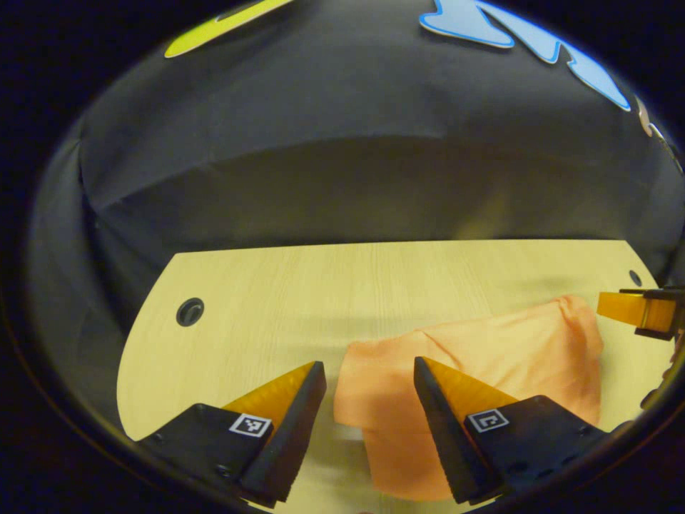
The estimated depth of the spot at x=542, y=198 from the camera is 263 mm.
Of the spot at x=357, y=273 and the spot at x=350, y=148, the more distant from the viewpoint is the spot at x=357, y=273.
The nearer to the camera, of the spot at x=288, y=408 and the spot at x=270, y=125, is the spot at x=288, y=408.
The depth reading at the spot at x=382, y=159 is 266 mm.
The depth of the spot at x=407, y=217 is 324 mm.
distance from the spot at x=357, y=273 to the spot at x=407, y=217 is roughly 122 mm
